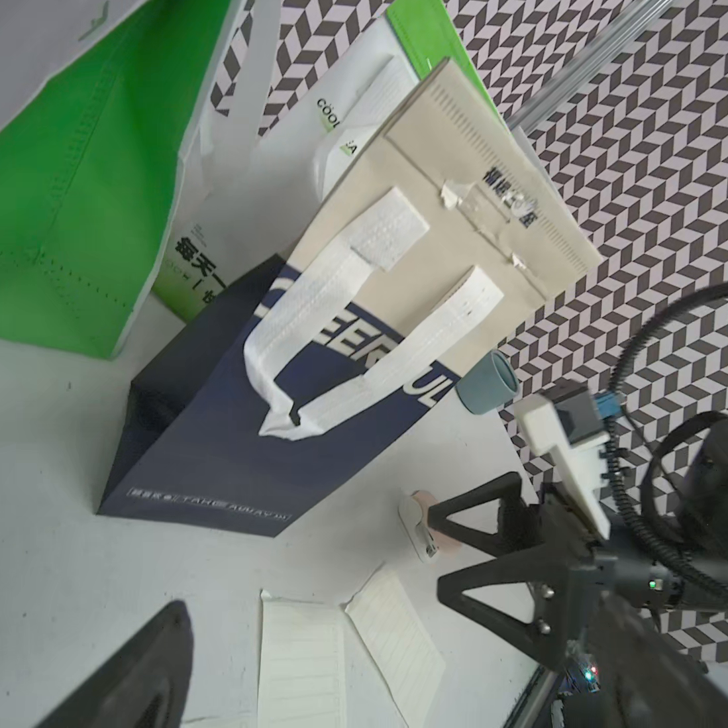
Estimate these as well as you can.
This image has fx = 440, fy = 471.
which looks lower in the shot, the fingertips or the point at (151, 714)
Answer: the point at (151, 714)
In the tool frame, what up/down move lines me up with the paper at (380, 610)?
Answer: 25.5 cm down
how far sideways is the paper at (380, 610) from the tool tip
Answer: 0.6 cm right
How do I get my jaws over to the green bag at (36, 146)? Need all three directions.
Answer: 14.9 cm left, 7.8 cm up, 15.3 cm forward
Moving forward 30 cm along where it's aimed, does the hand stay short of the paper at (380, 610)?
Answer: no
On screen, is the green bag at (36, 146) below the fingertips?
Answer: no
